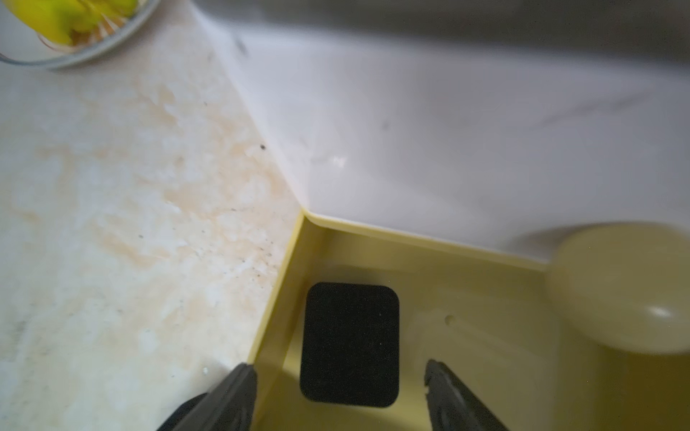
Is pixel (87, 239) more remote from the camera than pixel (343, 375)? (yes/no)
Yes.
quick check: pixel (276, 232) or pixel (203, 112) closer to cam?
Pixel (276, 232).
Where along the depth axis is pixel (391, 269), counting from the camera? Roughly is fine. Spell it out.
Six inches.
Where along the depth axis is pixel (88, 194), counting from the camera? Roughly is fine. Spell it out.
Eight inches.
